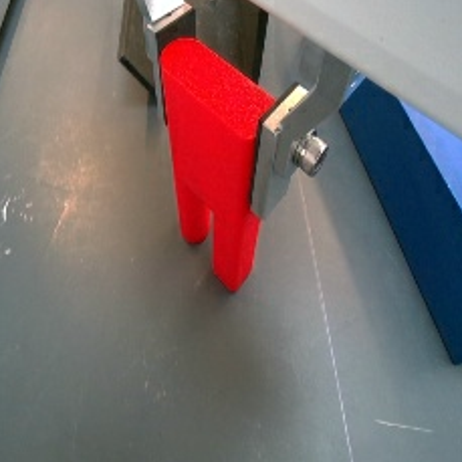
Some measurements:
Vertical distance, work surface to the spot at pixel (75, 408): 0.0 cm
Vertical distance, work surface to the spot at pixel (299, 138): 10.2 cm
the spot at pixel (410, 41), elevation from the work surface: 14.7 cm
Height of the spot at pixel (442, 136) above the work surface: 4.9 cm
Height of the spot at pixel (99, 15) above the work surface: 0.0 cm
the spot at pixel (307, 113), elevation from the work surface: 11.1 cm
